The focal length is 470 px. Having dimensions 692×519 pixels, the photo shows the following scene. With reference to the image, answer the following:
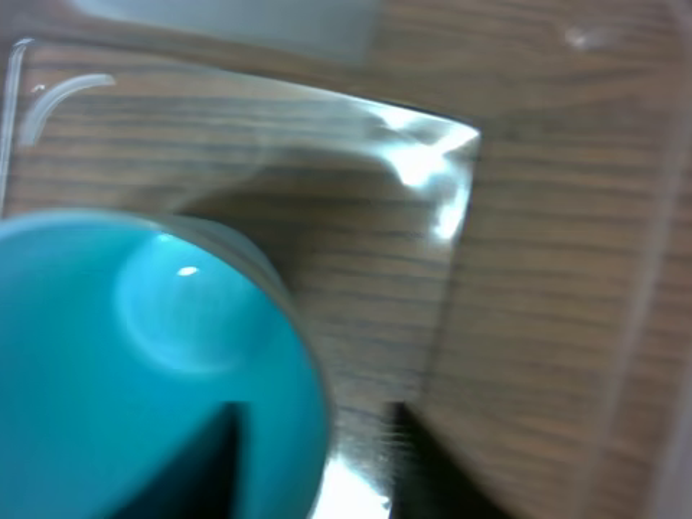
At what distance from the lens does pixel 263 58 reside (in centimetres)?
14.9

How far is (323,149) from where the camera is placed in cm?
15.3

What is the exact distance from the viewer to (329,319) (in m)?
0.160

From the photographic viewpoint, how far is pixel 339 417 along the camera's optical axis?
0.540 ft

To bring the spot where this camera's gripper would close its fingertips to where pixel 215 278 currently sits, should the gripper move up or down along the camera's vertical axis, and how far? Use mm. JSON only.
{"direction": "up", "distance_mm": 28}

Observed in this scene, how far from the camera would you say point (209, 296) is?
156 millimetres

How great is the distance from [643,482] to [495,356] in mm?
68

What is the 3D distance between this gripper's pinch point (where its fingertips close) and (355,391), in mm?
71

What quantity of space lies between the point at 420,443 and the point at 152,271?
0.111 m

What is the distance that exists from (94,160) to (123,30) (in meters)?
0.044

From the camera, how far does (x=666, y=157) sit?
0.155 m

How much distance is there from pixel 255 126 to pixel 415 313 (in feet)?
0.270

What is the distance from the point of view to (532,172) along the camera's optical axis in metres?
0.155

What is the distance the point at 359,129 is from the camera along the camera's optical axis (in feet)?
0.501

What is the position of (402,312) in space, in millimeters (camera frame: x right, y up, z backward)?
(19, -18, -160)

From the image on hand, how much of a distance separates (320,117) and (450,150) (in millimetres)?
43

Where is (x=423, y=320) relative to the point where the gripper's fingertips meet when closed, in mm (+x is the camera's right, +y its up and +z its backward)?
(34, 14, -66)

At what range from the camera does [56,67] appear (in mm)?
149

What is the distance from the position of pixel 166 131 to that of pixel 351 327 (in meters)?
0.091

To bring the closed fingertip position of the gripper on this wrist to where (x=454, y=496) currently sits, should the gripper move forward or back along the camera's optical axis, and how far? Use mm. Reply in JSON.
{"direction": "back", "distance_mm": 34}

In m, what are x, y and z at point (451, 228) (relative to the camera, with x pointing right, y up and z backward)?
(0.034, 0.010, -0.157)

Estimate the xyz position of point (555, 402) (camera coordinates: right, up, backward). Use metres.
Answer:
(0.071, -0.049, -0.164)
